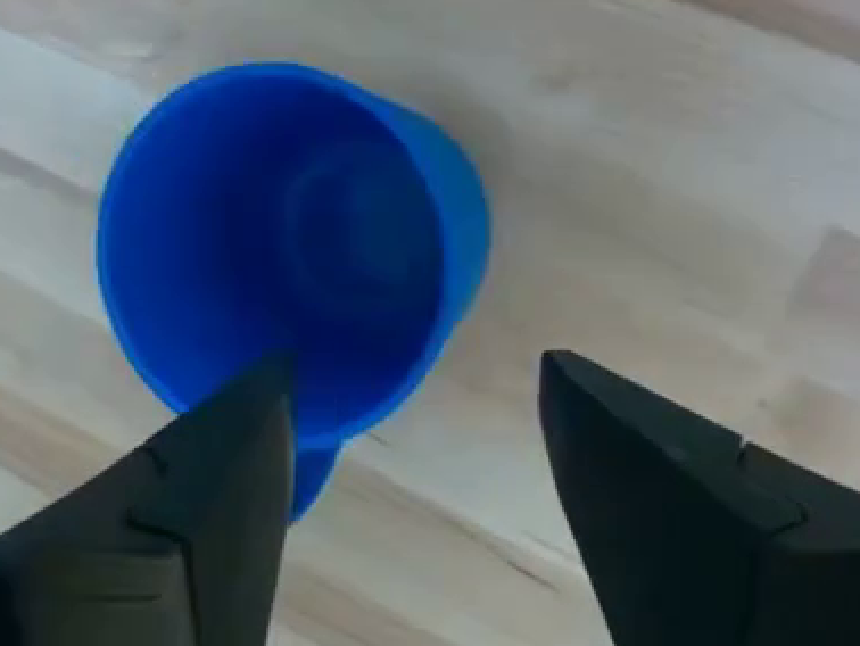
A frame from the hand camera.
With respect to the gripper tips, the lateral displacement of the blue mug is 3.7 centimeters to the left.
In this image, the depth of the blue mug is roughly 25.5 centimeters.
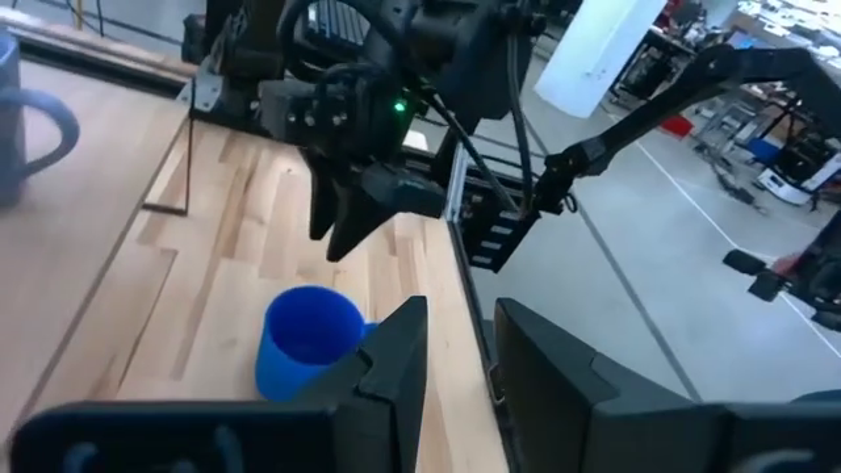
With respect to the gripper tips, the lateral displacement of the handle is 23.8 centimeters to the left.
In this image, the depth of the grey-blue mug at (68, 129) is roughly 27.2 centimeters.
